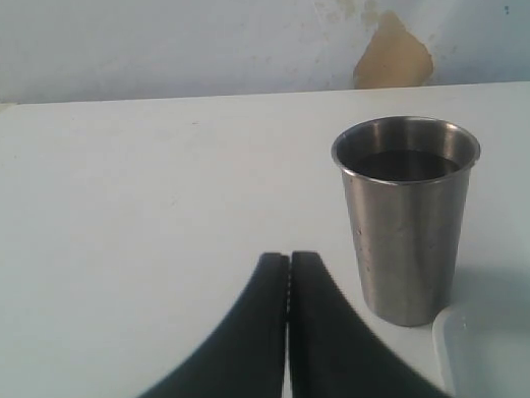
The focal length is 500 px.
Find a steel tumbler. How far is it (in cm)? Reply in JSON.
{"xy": [404, 220], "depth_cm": 29.3}
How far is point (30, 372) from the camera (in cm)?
34.6
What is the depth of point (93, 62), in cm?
82.2
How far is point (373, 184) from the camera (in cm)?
28.5
